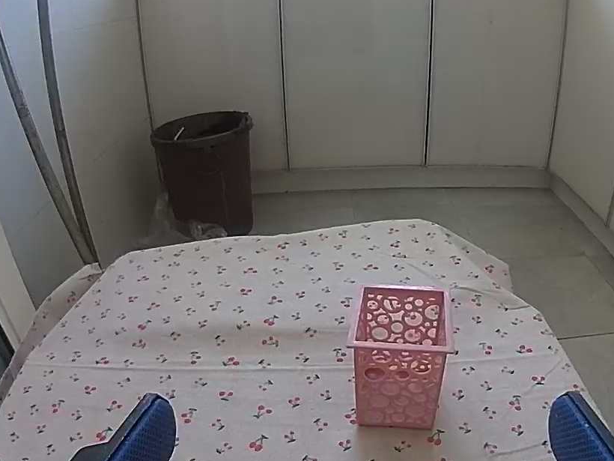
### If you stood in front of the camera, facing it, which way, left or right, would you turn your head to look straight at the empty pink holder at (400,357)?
left

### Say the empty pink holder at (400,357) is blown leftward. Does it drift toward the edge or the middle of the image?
the middle

